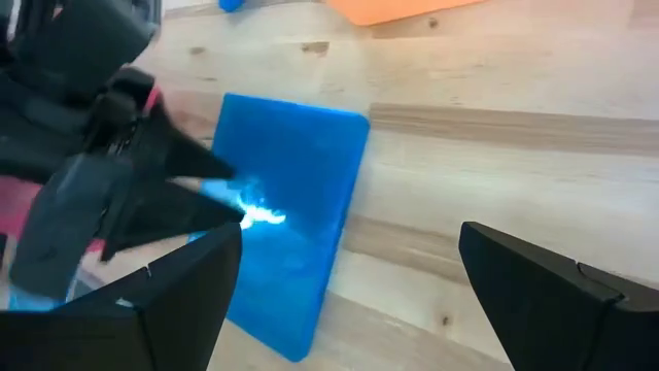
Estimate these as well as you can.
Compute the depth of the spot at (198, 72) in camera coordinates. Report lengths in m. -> 0.323 m
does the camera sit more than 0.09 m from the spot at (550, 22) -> Yes
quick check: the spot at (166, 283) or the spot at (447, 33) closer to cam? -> The spot at (166, 283)
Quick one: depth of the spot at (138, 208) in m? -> 0.175 m
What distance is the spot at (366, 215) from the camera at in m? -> 0.221 m
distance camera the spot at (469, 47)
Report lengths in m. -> 0.198 m
